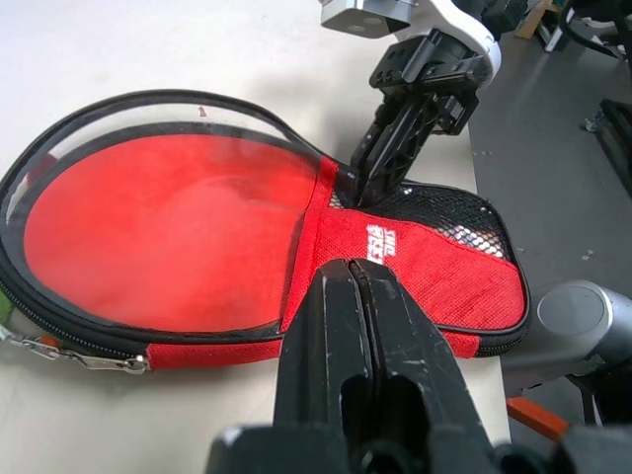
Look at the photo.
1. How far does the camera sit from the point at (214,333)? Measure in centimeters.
16.0 centimeters.
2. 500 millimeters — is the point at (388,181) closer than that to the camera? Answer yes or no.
Yes.
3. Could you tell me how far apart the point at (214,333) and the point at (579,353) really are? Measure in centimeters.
31.3 centimeters.
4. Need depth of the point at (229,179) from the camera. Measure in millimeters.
228 millimeters.
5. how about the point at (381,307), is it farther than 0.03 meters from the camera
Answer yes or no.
Yes.
